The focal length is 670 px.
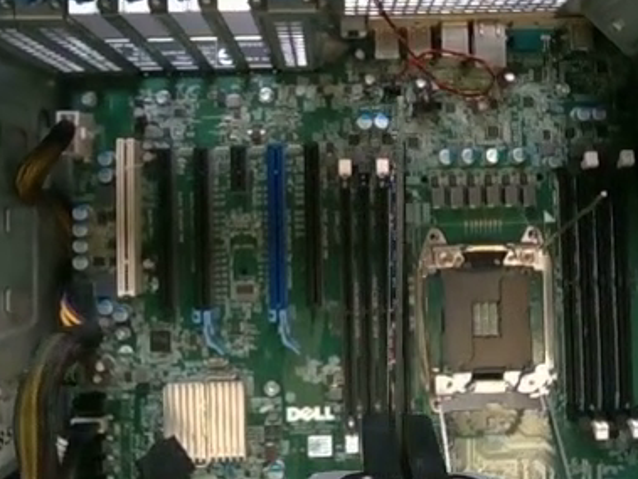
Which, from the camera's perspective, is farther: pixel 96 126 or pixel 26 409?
pixel 96 126

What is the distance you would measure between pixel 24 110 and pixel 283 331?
0.583 feet

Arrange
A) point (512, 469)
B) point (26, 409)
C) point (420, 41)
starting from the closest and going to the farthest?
point (26, 409) → point (420, 41) → point (512, 469)

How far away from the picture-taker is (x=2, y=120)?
31.5 cm

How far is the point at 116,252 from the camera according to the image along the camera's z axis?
1.242ft

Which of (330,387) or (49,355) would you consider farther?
(330,387)

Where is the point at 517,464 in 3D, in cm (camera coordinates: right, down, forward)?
(11.2, 12.7, 38.0)

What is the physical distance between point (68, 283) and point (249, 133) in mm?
134

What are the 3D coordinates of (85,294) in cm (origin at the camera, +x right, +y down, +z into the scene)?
(-12.6, 3.0, 36.7)

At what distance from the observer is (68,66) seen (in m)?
0.353

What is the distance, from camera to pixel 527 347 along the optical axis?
37.6cm

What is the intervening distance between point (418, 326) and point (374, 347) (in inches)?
1.07

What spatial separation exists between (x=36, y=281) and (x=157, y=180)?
0.268 feet

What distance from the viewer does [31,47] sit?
0.310 meters

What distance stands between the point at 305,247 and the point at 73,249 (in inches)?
5.12

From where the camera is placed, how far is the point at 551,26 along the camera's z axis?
353 millimetres

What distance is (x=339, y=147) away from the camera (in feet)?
1.235

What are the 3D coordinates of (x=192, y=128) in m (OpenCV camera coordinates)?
(-0.072, -0.064, 0.377)

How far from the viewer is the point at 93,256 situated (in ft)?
1.239

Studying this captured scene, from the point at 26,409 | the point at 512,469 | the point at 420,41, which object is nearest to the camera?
the point at 26,409

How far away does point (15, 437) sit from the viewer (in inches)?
11.86

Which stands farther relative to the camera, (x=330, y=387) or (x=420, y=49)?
(x=330, y=387)

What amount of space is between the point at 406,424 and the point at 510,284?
0.258m
